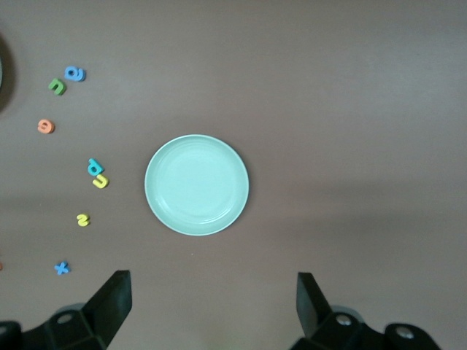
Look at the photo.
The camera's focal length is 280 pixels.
### Checking: how far is the blue plate near <197, 185> from my camera right now? (in millimetres) Reply in plain English.
I'd say 561 mm.

### Would a 80 mm slot accommodate the blue plate near <197, 185> widthwise?
No

